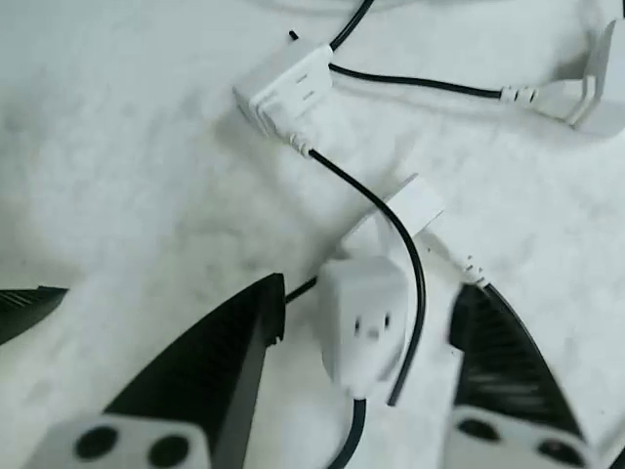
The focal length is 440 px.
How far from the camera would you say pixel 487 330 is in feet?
0.35

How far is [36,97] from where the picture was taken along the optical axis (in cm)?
29.7

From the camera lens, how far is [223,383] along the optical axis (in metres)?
0.09

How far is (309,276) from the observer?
0.22m

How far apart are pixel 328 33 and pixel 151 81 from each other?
11.5 centimetres

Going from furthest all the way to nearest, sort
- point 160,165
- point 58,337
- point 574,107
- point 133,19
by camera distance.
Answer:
1. point 133,19
2. point 160,165
3. point 58,337
4. point 574,107

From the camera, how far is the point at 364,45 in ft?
0.86

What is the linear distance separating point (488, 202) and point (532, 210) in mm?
20

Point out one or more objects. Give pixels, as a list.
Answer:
- white socket block (363, 326)

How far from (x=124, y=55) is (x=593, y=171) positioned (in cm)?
28.5

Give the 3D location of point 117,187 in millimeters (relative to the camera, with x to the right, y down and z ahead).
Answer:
(-110, -24, 259)

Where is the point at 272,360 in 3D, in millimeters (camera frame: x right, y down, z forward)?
(-16, 62, 209)

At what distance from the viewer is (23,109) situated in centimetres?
29.5

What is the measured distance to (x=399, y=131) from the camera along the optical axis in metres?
0.24

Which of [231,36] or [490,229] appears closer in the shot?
[490,229]

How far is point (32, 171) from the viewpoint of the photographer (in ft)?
0.90

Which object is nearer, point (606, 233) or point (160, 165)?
point (606, 233)

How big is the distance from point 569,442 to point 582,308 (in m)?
0.14
